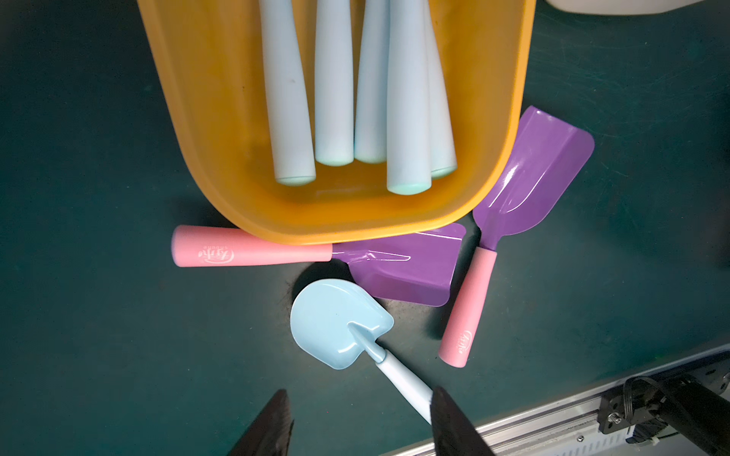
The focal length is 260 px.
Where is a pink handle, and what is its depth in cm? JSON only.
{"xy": [465, 317], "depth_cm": 23.1}
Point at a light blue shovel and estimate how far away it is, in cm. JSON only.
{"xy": [340, 320], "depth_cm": 22.0}
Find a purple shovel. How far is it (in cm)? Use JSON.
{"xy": [553, 148], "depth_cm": 19.5}
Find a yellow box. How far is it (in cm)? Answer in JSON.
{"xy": [203, 35], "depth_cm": 13.3}
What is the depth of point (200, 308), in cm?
20.6
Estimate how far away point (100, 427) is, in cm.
22.8
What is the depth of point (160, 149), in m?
0.166
